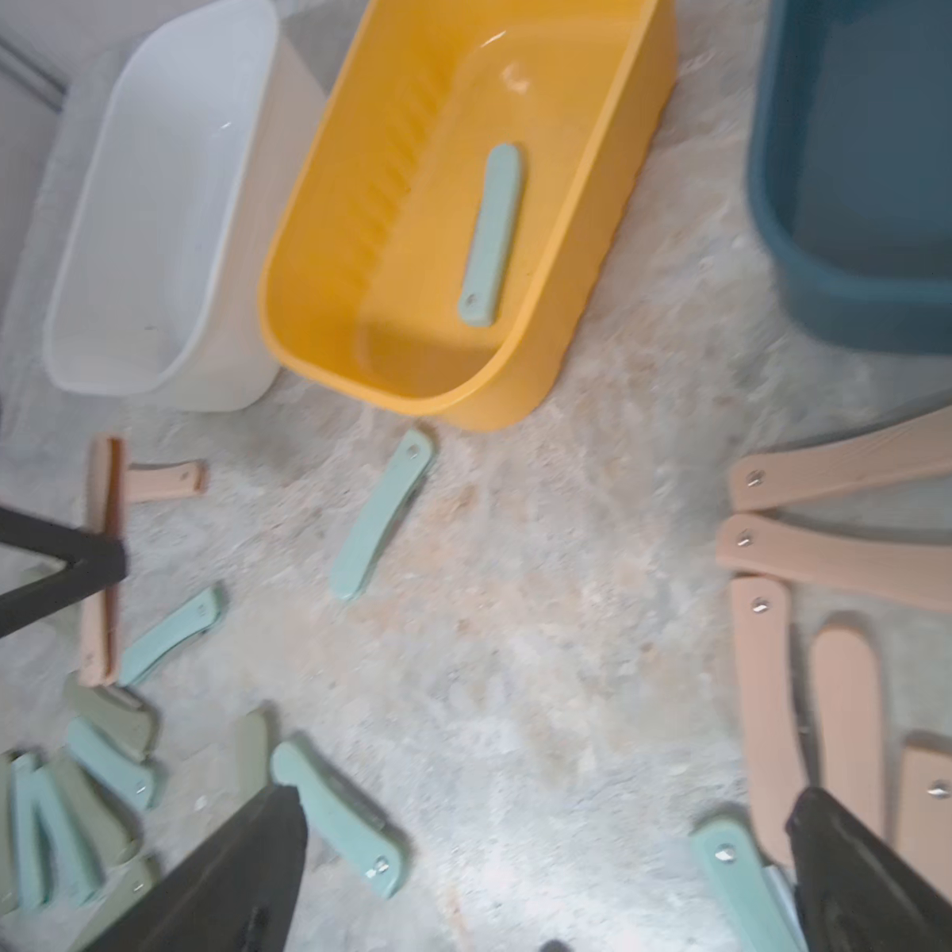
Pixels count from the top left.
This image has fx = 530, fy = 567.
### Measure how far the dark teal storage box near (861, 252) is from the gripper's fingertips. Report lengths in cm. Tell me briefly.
I estimate 24.3 centimeters.

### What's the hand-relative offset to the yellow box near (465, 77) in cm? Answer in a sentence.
That's 5.1 centimeters to the left, 16.0 centimeters up and 34.4 centimeters forward.

